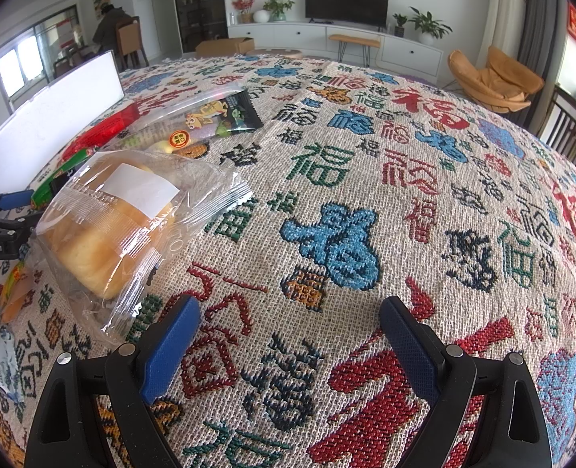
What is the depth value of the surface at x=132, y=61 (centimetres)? I'd estimate 231 centimetres.
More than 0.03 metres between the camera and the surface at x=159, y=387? Yes
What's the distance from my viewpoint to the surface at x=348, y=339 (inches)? 4 inches.
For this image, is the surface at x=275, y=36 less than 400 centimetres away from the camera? Yes
